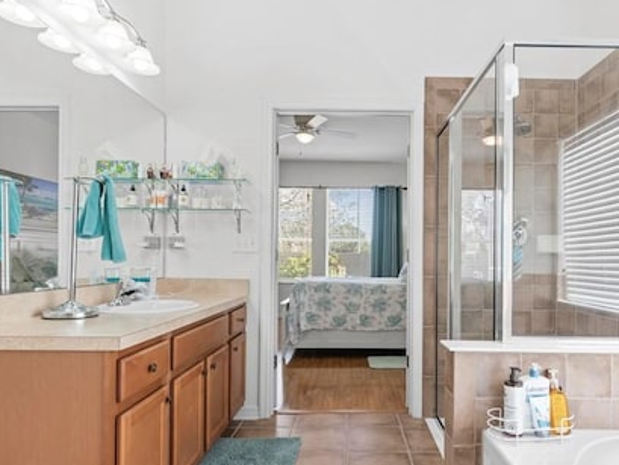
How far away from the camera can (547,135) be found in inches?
89.9

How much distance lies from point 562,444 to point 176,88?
120 inches

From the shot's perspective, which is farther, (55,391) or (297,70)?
(297,70)

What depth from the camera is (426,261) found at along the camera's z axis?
10.4 ft

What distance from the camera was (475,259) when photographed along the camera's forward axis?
2.40 metres

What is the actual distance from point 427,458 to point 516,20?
113 inches

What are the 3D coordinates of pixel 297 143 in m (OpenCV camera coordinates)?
(-0.14, -1.16, 6.50)

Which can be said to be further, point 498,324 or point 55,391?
point 498,324

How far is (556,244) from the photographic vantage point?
2195 mm

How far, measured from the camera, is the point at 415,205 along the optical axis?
3.20 m

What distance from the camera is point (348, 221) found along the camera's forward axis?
7710 mm

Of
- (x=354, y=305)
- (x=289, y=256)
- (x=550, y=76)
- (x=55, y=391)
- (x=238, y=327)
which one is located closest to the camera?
(x=55, y=391)

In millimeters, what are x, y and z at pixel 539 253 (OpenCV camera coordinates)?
(1061, 98, 2137)

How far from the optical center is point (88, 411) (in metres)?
1.47

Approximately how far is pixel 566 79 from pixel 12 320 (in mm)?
2534

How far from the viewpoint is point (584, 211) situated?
230 centimetres

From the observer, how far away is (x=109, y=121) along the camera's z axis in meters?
2.74

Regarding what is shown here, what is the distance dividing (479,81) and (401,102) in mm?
932

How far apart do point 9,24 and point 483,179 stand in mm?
2051

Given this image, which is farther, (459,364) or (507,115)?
(507,115)

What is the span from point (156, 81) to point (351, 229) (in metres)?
4.82

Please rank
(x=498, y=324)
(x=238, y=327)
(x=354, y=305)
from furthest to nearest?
(x=354, y=305) → (x=238, y=327) → (x=498, y=324)

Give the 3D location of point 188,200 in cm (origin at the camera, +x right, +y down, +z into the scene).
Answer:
(-77, -20, 323)
